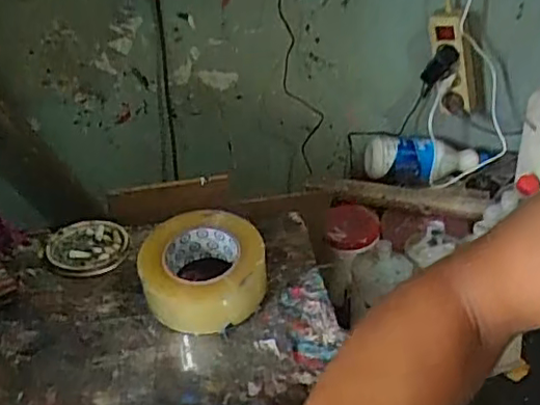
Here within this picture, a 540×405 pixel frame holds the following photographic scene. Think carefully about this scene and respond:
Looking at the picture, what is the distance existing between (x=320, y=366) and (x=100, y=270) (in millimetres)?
299

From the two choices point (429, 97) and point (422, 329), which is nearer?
point (422, 329)

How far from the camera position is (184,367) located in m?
0.63

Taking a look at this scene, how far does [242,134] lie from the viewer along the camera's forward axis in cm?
117.7

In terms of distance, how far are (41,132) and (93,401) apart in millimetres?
618

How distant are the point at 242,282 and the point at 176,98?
1.644ft

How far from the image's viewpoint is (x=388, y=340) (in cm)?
37.7

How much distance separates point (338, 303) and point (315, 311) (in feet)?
1.39

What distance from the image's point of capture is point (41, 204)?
117.9 cm

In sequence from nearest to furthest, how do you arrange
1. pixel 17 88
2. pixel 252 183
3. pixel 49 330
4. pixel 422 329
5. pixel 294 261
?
pixel 422 329 → pixel 49 330 → pixel 294 261 → pixel 17 88 → pixel 252 183

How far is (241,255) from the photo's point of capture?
660mm

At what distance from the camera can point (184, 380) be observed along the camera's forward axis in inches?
24.03

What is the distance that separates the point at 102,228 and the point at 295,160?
1.575ft

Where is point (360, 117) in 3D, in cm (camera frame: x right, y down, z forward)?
(17.1, -15.9, 121.3)

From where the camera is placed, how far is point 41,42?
99.7 centimetres

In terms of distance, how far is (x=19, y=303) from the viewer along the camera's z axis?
0.72m

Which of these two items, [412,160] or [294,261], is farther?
[412,160]

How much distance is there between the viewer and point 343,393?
14.18 inches

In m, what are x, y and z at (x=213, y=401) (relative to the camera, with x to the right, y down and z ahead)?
(-0.052, 0.181, 0.587)

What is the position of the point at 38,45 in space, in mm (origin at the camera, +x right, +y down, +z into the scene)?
(-365, -248, 1016)

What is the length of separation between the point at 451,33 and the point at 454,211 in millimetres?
280

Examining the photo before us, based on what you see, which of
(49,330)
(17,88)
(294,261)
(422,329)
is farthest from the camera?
(17,88)
